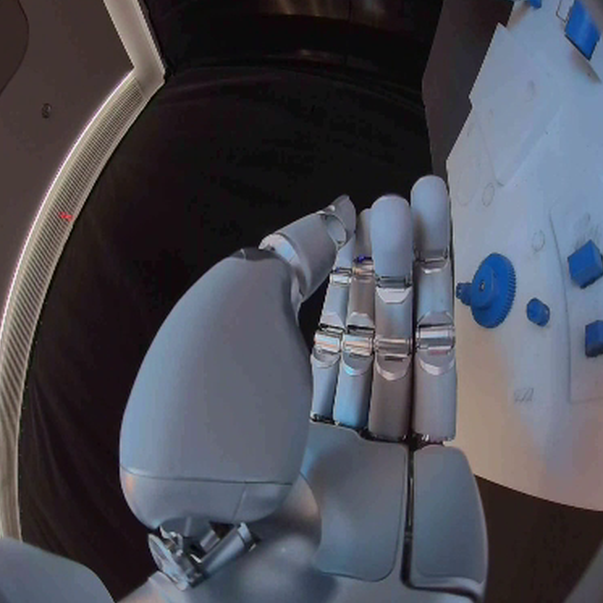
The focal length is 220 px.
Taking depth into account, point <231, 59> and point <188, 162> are 72.9cm apart.
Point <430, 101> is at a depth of 37.8cm.
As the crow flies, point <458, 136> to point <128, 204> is 107.4cm.
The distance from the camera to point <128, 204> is 69.3cm.
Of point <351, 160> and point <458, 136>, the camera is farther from point <351, 160>.
